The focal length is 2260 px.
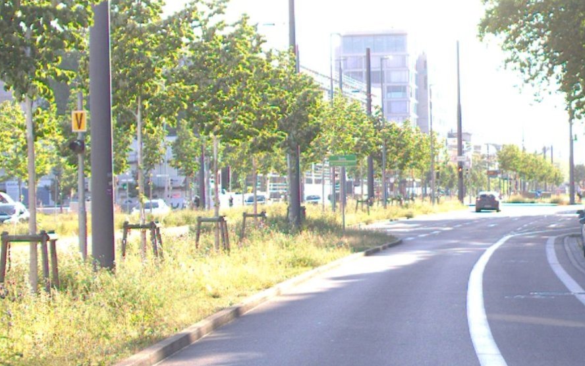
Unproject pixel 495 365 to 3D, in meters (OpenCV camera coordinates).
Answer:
(1.90, 1.70, 21.05)

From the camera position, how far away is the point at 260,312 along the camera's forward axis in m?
29.7

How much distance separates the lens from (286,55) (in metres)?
59.6

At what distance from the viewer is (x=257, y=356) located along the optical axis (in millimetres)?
22013

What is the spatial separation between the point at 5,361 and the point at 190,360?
267cm

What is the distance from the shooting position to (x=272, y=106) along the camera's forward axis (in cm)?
4940

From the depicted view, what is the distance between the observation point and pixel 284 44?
195 feet

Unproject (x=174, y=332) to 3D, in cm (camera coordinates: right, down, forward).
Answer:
(-121, 152, 2333)

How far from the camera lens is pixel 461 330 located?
88.3 feet

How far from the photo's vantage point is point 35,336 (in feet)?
63.6

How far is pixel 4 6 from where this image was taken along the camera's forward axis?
2741 centimetres

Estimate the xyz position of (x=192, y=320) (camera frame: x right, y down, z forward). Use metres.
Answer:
(-1.14, 1.55, 25.81)

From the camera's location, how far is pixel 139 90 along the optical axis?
3835 cm
